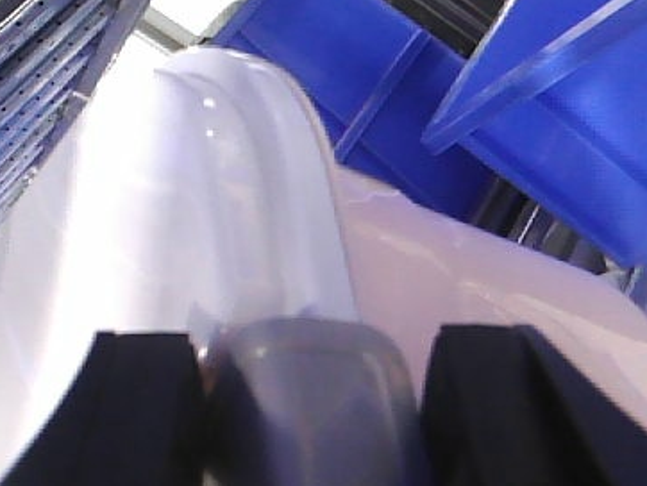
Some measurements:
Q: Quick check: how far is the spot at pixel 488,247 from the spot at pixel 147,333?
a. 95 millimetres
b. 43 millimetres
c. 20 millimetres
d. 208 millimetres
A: a.
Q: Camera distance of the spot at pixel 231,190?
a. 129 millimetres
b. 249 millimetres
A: a.
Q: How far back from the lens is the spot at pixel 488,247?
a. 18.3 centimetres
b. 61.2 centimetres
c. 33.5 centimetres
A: a.
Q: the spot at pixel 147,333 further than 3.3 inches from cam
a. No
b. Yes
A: b.
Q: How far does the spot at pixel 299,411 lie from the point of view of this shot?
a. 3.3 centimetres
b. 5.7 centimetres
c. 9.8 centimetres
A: c.
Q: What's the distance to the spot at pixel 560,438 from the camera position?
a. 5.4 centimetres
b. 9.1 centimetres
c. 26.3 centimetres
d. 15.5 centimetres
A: b.
